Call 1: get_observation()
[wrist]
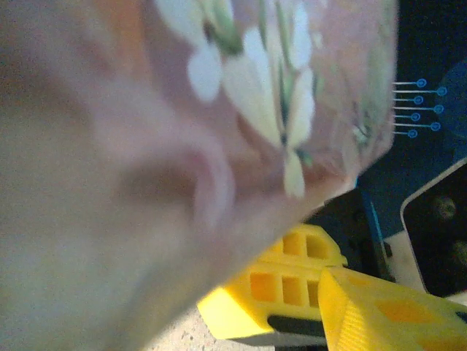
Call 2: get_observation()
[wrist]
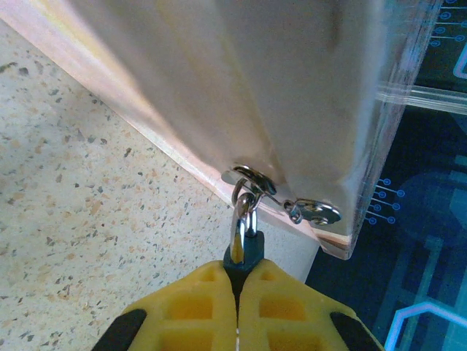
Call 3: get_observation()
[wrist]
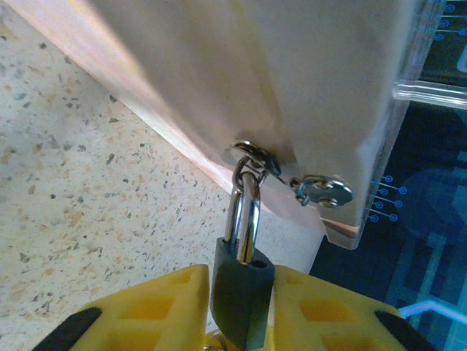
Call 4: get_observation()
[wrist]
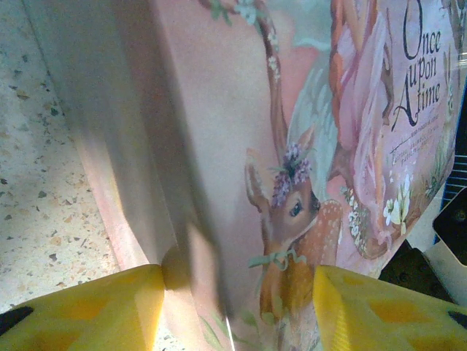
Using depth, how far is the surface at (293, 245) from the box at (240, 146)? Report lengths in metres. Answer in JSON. {"value_m": 0.034}
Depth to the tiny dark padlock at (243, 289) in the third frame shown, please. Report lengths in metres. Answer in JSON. {"value_m": 0.079}
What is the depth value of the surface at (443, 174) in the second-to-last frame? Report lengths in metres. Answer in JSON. {"value_m": 0.686}
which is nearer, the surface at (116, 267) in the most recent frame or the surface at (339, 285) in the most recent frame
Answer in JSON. {"value": "surface at (339, 285) in the most recent frame"}
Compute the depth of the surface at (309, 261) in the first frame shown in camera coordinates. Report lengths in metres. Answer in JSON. {"value_m": 0.116}
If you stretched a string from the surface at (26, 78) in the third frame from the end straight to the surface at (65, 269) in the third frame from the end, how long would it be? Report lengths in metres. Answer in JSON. {"value_m": 0.069}
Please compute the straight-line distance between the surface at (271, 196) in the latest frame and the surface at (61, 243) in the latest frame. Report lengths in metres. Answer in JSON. {"value_m": 0.095}
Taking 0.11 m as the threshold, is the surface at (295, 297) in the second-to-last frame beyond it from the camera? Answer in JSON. {"value": false}
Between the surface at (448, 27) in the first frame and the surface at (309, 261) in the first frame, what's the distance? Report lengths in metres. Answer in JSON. {"value_m": 0.719}
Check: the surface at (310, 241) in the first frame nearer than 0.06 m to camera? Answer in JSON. {"value": false}
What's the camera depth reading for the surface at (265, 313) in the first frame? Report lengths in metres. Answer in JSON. {"value_m": 0.100}
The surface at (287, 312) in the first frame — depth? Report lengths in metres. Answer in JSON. {"value_m": 0.103}
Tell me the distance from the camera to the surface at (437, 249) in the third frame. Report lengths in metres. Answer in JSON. {"value_m": 0.644}
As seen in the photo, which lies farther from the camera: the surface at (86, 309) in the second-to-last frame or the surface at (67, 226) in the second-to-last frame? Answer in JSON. {"value": "surface at (67, 226) in the second-to-last frame"}
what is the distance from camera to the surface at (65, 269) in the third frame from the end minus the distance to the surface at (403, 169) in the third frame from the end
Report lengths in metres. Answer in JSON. {"value_m": -0.629}
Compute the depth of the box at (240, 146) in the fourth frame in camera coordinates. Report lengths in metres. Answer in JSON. {"value_m": 0.059}
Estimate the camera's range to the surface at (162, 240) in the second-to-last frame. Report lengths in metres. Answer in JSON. {"value_m": 0.148}
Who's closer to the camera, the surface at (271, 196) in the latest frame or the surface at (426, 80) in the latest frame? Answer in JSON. {"value": "surface at (271, 196) in the latest frame"}
